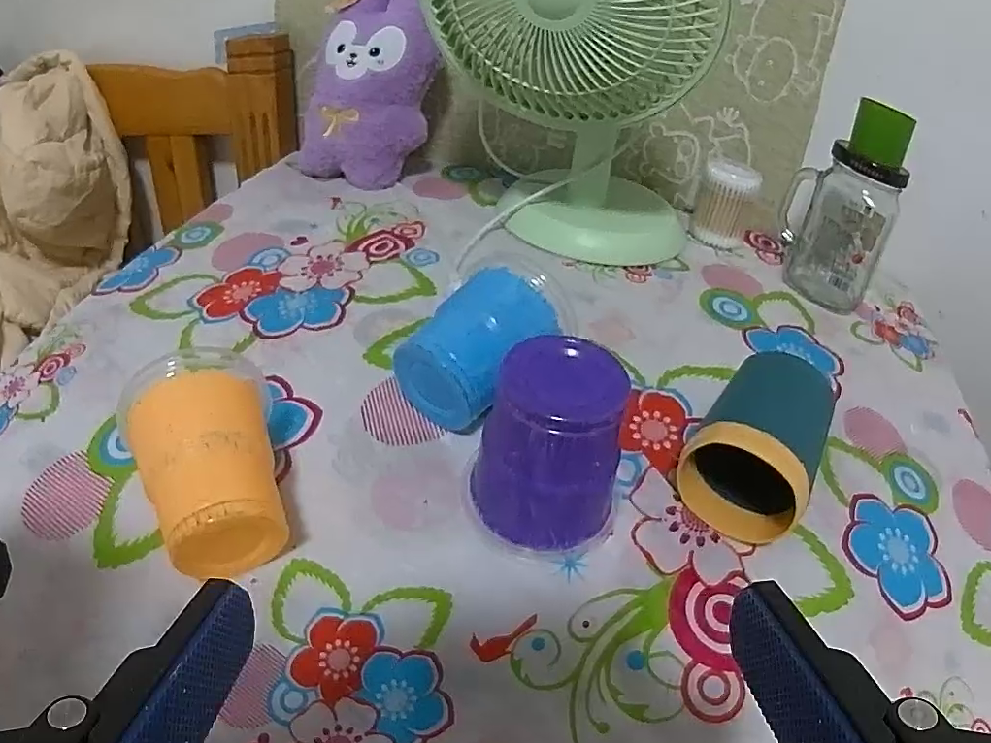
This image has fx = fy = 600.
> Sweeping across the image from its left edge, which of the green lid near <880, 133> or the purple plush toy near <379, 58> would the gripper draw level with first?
the purple plush toy
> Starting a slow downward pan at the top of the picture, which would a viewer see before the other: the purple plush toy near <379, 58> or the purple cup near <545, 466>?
the purple plush toy
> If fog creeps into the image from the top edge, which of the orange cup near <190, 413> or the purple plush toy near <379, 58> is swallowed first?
the purple plush toy
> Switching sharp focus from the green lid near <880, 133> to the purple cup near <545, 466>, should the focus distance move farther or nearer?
nearer
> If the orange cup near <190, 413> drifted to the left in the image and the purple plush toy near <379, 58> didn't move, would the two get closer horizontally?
no
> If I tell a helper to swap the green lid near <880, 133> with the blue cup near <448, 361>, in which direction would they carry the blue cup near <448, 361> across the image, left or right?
right
